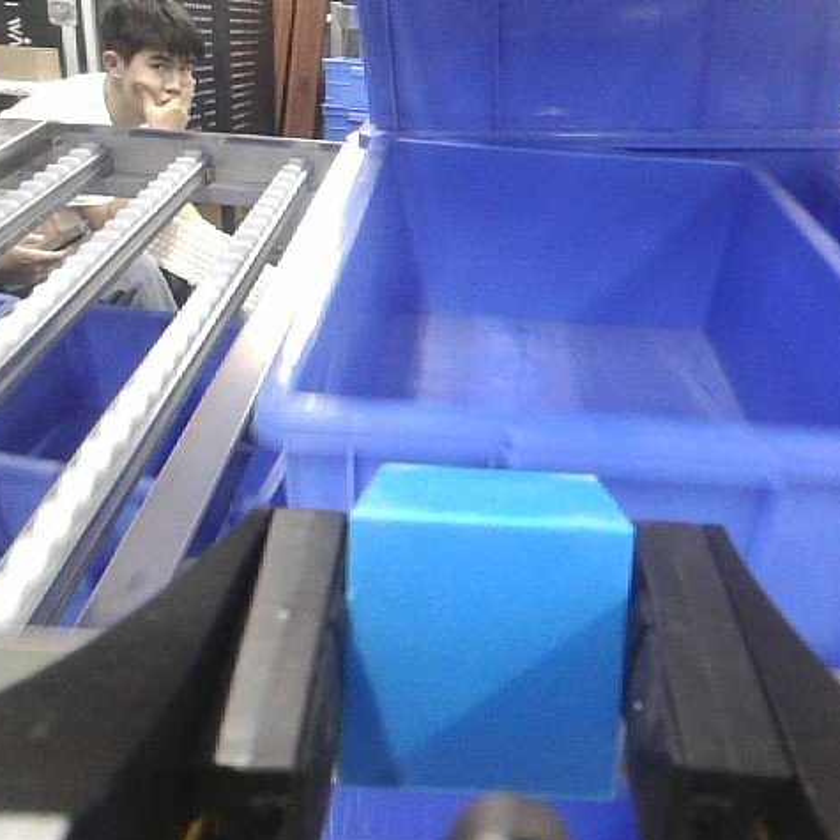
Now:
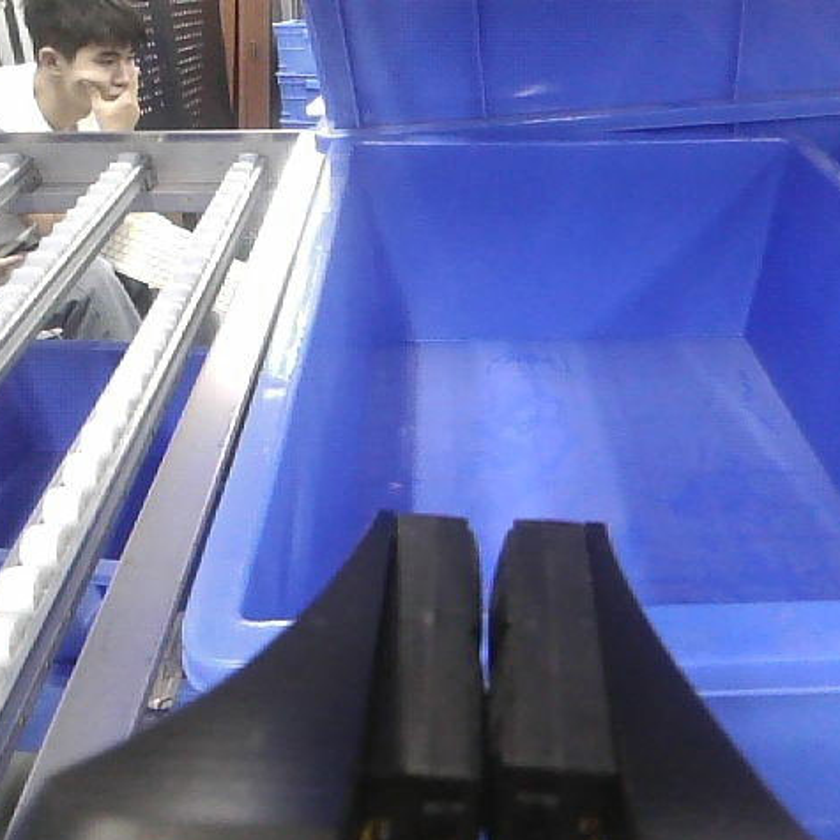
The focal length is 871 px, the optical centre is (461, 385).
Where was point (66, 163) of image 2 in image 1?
[137, 155]
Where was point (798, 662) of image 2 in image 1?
[654, 446]
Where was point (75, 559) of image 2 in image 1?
[142, 443]
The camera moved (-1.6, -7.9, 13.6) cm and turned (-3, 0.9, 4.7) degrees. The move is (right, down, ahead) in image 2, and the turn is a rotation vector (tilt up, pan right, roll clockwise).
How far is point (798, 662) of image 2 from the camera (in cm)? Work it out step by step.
In image 1: (654, 446)
Lens distortion: small
Corrected for the turn = (654, 446) rotated by (3, -0.9, -4.7) degrees = (642, 385)
Disparity in y = 385 − 662 = -277 px
Pixels from centre = 385 − 385 = 0 px
Depth = (focal length × move down − pixels from centre × move ahead) ÷ disparity = (871 × (-7.9) − 0 × 13.6) ÷ (-277) = (-6880.9 − 0) ÷ (-277) = -6880.9 ÷ (-277) = 24.8 cm
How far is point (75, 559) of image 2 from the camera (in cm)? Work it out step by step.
In image 1: (142, 443)
Lens distortion: small
Corrected for the turn = (142, 443) rotated by (3, -0.9, -4.7) degrees = (131, 424)
Disparity in y = 424 − 559 = -135 px
Pixels from centre = 424 − 385 = 39 px
Depth = (focal length × move down − pixels from centre × move ahead) ÷ disparity = (871 × (-7.9) − 39 × 13.6) ÷ (-135) = (-6880.9 − 530.4) ÷ (-135) = -7411.3 ÷ (-135) = 54.9 cm
